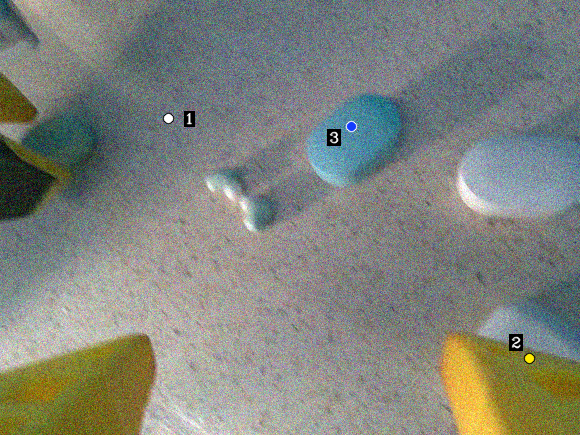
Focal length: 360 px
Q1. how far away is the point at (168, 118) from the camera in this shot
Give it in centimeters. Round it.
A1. About 29 centimetres.

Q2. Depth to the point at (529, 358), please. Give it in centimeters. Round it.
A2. About 7 centimetres.

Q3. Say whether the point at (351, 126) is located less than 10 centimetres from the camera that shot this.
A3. No.

